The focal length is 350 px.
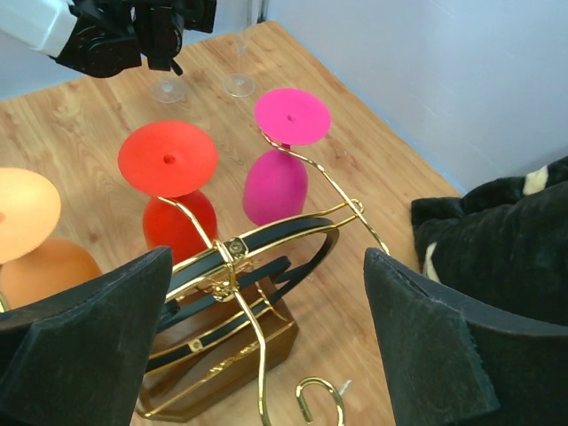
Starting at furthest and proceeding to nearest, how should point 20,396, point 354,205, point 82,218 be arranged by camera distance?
point 82,218, point 354,205, point 20,396

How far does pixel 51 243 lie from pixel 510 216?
0.482m

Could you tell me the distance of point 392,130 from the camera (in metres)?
0.721

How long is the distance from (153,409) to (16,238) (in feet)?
0.943

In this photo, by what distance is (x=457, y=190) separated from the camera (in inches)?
26.07

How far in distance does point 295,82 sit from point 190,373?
60.3 centimetres

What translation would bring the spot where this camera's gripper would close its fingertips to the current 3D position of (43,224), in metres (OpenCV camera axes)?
(-0.150, -0.010, 0.076)

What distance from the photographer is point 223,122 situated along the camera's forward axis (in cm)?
66.6

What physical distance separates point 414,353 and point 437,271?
415mm

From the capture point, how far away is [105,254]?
0.505m

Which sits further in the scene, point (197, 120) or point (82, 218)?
point (197, 120)

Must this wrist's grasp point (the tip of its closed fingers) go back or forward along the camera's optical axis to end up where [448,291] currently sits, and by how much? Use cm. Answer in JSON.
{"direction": "back", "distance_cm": 5.4}

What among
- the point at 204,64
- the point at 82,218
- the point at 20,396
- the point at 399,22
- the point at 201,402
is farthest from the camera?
the point at 204,64

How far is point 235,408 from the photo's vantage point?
0.428m

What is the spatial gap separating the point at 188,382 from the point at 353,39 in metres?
0.682

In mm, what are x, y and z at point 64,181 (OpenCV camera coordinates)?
(-353, -47, 556)

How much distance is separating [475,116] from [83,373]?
2.138 ft

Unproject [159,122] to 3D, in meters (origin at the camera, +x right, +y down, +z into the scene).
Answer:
(-0.101, -0.073, 0.286)

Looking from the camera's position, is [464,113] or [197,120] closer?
[464,113]

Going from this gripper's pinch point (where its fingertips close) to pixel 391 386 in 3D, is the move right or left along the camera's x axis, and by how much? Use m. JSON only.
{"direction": "right", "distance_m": 0.043}

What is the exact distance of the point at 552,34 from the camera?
0.449 m

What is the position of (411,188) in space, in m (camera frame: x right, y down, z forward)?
(0.245, -0.042, 0.649)

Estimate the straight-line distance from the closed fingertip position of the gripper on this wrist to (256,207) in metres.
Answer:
0.279

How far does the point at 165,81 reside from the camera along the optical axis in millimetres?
700

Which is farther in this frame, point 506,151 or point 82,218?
point 506,151

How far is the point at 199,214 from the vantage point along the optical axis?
342 mm

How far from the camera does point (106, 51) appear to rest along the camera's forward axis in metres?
0.353
